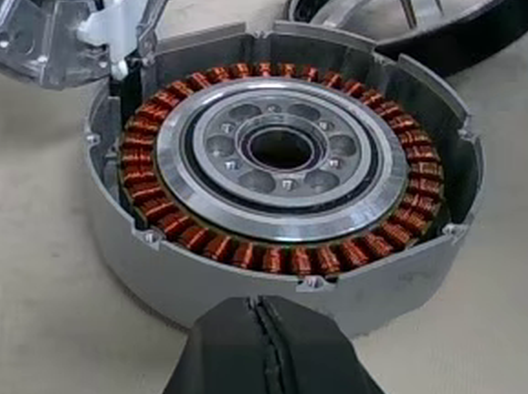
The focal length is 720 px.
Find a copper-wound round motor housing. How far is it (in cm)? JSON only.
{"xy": [293, 165], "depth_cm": 17.8}
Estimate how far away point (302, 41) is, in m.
0.197
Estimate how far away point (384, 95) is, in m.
0.193
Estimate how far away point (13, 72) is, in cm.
15.5
